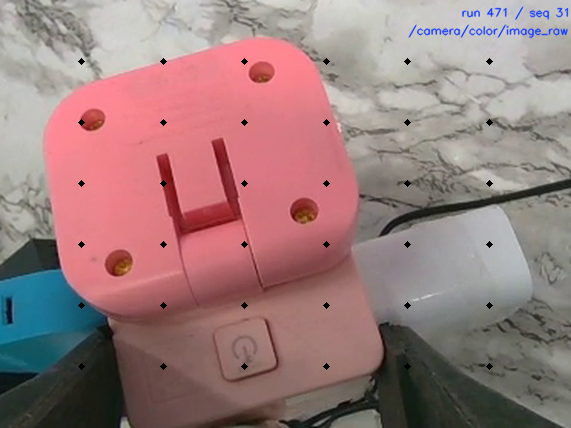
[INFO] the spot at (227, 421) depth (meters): 0.130
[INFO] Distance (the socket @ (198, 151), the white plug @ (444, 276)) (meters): 0.066
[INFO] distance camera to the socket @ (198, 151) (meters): 0.131
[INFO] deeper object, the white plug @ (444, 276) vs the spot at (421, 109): spot at (421, 109)
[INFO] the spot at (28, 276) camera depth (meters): 0.145
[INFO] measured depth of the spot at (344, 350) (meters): 0.130
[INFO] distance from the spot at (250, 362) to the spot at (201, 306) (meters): 0.016
